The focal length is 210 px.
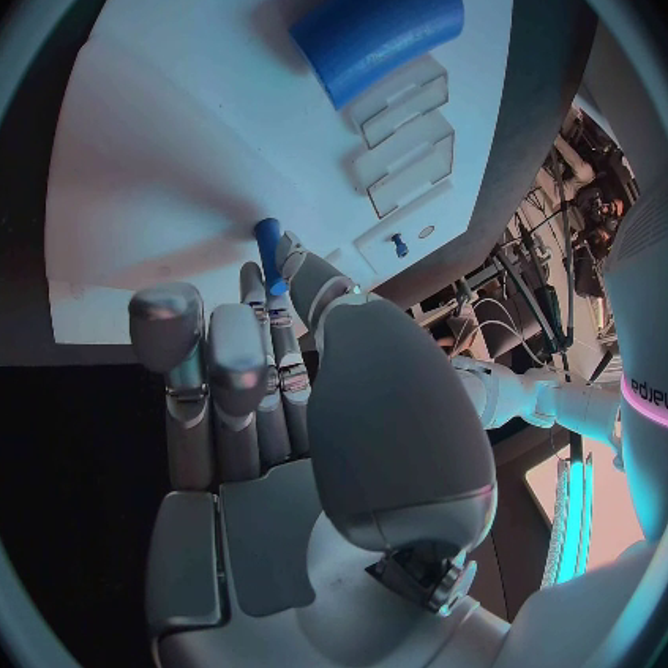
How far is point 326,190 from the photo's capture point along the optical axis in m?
0.136

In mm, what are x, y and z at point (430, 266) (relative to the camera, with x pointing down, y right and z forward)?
(-107, 191, 388)

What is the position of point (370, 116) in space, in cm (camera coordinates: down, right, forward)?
(-8.9, 1.9, 8.6)

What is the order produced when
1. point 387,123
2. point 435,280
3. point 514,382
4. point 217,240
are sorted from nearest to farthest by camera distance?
point 387,123 → point 217,240 → point 514,382 → point 435,280

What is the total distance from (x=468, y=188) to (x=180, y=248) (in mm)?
281

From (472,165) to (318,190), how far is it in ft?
0.529

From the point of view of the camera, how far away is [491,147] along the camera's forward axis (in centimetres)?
14.3

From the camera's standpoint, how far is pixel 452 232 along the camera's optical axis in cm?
28.2

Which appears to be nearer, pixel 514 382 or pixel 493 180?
pixel 493 180

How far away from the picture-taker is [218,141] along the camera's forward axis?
75 millimetres

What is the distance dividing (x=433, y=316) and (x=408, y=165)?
5.455 feet

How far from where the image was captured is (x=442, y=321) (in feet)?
5.277

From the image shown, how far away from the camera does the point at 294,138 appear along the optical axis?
0.093 metres

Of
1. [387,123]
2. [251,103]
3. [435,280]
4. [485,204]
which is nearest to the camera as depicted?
[251,103]

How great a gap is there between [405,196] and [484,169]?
0.125 meters

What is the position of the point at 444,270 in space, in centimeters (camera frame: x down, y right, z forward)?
(-12.1, 26.6, 46.4)

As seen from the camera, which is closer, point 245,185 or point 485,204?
point 245,185

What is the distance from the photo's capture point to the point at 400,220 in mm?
192

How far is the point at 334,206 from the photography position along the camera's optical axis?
15.2cm

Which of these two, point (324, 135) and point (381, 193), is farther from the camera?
point (381, 193)

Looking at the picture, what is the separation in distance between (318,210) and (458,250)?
35.0cm

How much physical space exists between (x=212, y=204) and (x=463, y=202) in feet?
0.880

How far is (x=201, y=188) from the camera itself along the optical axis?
0.297 feet
